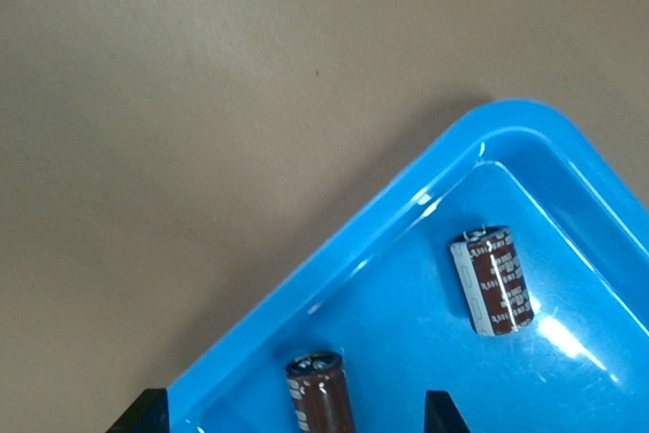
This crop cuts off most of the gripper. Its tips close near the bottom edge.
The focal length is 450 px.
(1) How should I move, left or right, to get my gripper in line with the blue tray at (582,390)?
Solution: right
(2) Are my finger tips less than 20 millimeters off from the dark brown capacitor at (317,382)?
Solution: No.
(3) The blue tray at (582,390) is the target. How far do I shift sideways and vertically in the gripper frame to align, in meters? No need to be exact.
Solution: 0.15 right, 0.02 down
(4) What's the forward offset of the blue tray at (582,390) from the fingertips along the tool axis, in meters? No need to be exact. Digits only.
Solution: 0.07
